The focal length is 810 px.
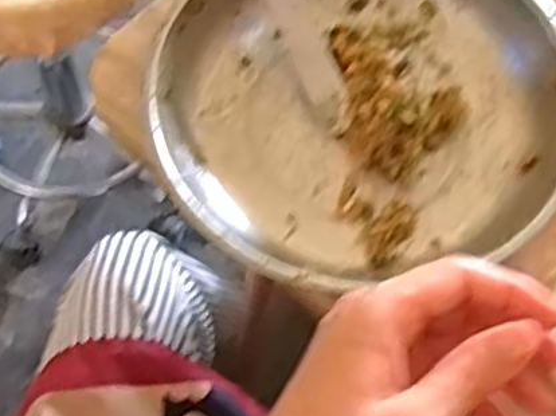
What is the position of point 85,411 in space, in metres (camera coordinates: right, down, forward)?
(-0.133, 0.140, 0.565)

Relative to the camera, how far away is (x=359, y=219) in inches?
17.01

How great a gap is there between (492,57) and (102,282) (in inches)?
13.35

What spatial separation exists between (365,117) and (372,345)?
16.8 centimetres

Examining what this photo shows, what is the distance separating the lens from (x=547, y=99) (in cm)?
43.4

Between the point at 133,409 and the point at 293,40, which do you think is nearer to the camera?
the point at 293,40

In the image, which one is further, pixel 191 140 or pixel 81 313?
pixel 81 313

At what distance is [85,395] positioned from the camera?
568 mm

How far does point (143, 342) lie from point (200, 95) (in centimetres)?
23.0

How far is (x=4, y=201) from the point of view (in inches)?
46.38

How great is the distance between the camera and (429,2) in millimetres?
481

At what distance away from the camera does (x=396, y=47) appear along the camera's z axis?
443 mm

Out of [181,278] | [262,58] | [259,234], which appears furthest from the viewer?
[181,278]

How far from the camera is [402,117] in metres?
0.416

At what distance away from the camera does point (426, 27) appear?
1.579 ft

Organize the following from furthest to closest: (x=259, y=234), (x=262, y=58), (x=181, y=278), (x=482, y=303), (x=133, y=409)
(x=181, y=278) → (x=133, y=409) → (x=262, y=58) → (x=259, y=234) → (x=482, y=303)

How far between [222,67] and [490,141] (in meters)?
0.158

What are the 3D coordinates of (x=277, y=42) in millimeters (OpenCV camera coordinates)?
(0, -97, 468)

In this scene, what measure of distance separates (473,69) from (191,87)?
0.164 m

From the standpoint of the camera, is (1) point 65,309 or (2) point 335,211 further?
(1) point 65,309

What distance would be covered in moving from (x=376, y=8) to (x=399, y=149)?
10.8 cm

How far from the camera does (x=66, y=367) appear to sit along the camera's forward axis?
1.945 feet

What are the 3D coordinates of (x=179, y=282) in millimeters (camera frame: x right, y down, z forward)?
(-80, 61, 663)
